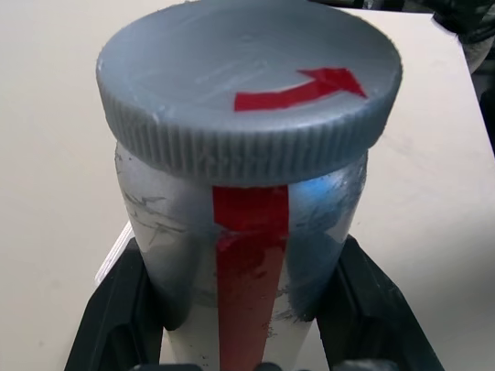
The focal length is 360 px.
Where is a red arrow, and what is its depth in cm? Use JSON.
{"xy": [329, 81], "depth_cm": 5.6}
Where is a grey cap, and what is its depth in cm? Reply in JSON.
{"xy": [225, 92], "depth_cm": 5.6}
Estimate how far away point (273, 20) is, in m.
0.071
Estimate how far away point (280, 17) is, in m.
0.071
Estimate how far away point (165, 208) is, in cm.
6.6
